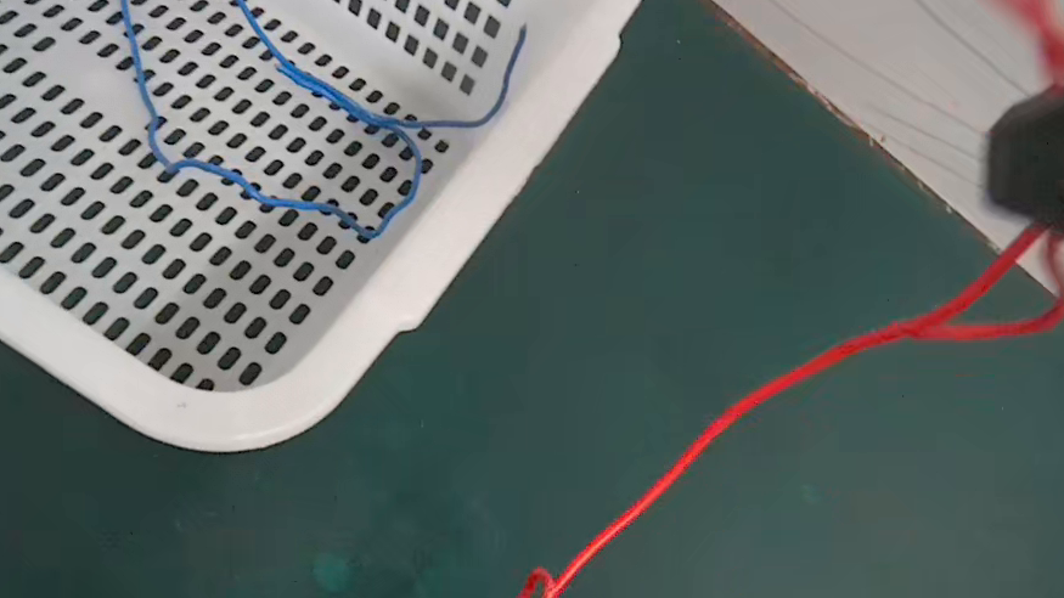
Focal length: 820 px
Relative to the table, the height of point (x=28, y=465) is 0.0 centimeters.
